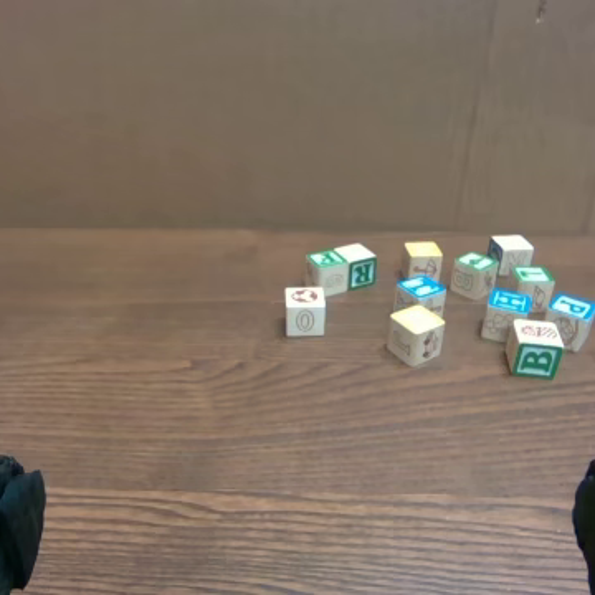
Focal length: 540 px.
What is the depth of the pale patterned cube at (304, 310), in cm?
43.7
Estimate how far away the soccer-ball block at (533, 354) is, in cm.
40.0
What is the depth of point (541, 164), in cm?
57.8
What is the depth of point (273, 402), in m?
0.37
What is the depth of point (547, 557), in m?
0.27
